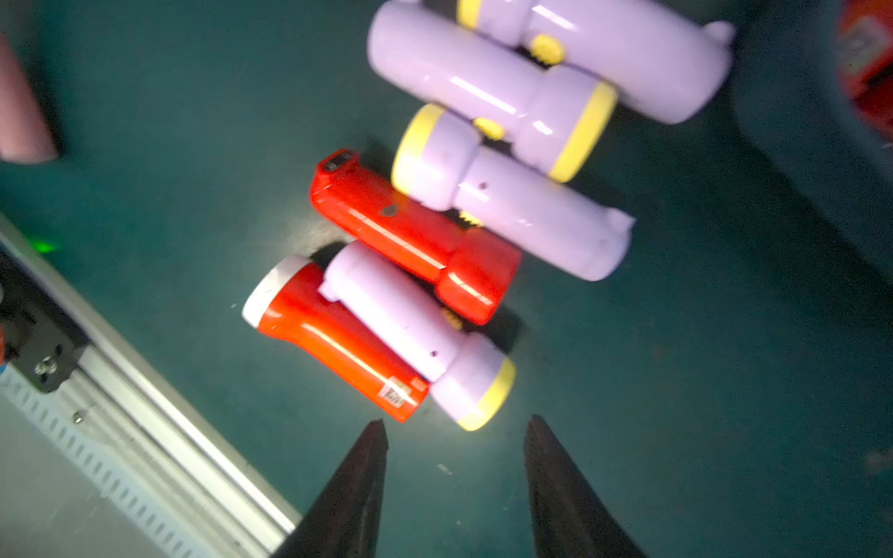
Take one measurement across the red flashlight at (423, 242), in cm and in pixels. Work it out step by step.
Real span ~ 11.9 cm
Edges: (314, 178), (505, 291)
Span in the image = sqrt((505 - 314)**2 + (291 - 178)**2) = 222 px
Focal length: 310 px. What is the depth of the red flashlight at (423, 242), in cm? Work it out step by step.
Distance from the camera = focal length * real span / span in the image = 310 * 11.9 / 222 = 16.6 cm
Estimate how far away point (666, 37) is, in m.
0.138
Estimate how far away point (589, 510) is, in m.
0.063
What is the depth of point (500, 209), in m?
0.161
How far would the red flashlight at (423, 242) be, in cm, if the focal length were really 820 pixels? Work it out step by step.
Distance from the camera = focal length * real span / span in the image = 820 * 11.9 / 222 = 44.0 cm
